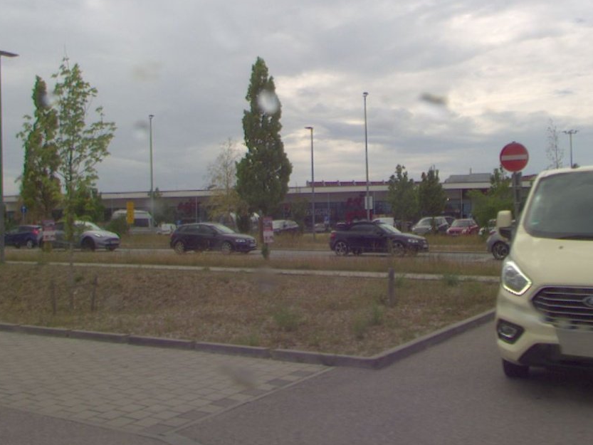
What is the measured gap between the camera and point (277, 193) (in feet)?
77.0

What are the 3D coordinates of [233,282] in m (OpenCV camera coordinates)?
(-1.58, 1.44, 17.50)

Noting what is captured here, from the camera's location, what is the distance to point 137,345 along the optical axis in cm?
869

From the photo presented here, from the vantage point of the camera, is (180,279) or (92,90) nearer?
(92,90)

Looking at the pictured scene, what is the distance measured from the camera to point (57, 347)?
865 cm

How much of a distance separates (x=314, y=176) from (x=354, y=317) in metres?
34.7

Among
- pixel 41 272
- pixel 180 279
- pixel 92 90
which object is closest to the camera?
pixel 92 90

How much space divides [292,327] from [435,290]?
532 centimetres

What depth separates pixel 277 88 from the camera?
2428 centimetres

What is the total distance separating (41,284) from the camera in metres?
21.3

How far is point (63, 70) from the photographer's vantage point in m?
16.4

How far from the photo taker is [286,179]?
23.8 metres

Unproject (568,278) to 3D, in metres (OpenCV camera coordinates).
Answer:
(2.19, 0.43, 5.56)

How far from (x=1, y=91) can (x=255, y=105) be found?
887 centimetres

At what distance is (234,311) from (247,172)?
1212 centimetres

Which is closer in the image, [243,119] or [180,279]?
[180,279]

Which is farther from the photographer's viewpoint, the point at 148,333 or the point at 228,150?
the point at 228,150

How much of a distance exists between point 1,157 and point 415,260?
14.6m

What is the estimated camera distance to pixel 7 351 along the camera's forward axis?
28.0ft

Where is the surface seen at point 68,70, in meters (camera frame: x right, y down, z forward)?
(-5.31, -3.41, 16.46)

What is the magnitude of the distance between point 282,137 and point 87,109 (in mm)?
8587

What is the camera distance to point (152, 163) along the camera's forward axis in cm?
6059

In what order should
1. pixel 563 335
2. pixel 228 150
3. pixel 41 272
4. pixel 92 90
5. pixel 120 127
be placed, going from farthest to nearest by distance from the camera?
pixel 228 150
pixel 41 272
pixel 120 127
pixel 92 90
pixel 563 335
